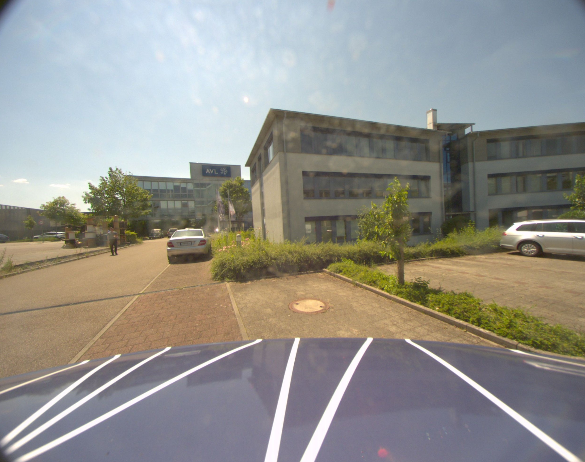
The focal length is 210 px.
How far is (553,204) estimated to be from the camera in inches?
739

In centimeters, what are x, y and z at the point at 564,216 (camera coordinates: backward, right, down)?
(-1460, 1914, -100)

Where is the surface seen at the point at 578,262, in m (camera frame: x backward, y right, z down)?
(-7.43, 10.27, 1.14)

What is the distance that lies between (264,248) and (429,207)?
16816 millimetres

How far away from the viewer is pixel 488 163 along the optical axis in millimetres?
19240

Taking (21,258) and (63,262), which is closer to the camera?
(63,262)

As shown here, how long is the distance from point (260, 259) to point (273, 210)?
10.8m

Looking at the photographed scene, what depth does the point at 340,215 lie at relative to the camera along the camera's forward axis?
15.8 metres

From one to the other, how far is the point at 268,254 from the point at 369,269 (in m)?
3.44

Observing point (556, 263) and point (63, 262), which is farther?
point (63, 262)

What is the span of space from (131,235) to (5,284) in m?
16.9

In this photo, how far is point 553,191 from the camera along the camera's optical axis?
61.9 feet

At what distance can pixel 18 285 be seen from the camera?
736cm

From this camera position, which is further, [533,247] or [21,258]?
[21,258]

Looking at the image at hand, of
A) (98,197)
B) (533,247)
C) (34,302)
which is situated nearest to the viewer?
(34,302)

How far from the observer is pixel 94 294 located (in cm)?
570

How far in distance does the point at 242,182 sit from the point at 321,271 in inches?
1385

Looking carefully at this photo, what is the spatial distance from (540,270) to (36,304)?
13773mm

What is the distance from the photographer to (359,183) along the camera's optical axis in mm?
16535

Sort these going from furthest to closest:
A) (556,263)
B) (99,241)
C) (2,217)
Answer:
(2,217) > (99,241) > (556,263)

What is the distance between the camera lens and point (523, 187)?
20.4 m

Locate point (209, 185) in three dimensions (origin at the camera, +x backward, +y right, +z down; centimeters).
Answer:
(-4547, -1734, -959)

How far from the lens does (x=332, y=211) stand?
51.3 ft
